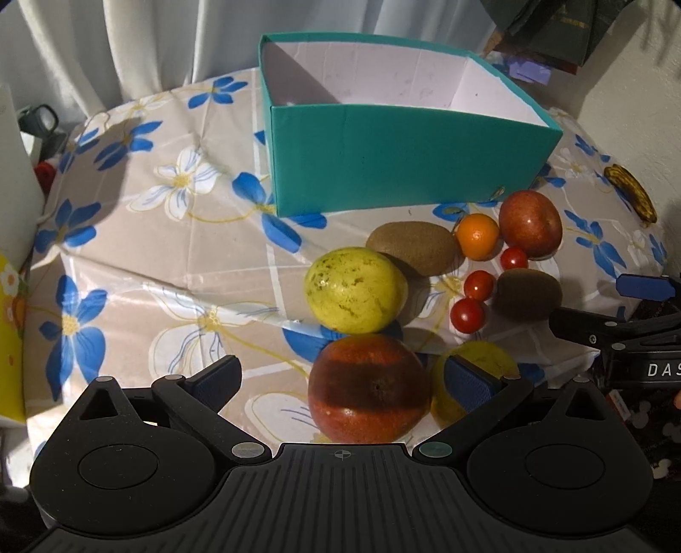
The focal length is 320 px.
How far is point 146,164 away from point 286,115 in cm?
22.1

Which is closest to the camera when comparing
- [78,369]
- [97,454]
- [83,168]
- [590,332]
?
[97,454]

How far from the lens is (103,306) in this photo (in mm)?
211

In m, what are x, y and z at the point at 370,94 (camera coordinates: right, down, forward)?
(0.041, -0.258, 0.385)

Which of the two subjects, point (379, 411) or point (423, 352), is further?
point (423, 352)

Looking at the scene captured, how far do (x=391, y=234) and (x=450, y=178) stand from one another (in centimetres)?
9.7

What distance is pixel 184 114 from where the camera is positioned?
35.8 cm

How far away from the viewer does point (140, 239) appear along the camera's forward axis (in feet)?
0.82

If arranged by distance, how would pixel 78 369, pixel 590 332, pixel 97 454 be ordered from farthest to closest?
pixel 78 369
pixel 590 332
pixel 97 454

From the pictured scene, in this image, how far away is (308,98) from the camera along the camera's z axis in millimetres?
372

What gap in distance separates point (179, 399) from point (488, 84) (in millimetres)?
456

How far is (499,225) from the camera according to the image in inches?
11.09

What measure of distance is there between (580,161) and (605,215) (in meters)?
0.14

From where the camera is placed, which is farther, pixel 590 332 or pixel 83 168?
pixel 83 168

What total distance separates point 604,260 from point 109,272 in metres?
0.55

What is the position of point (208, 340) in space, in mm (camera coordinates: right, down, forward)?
(-95, 43, 212)

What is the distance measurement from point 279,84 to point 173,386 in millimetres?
382

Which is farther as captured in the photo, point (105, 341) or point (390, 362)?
point (105, 341)

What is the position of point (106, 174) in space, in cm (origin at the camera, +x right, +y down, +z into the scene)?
(-28.2, -12.8, 29.0)

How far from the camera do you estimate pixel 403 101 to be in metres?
0.40

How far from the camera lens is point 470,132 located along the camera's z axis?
22.7cm

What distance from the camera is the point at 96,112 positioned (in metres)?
0.35

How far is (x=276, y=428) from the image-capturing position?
0.616 feet
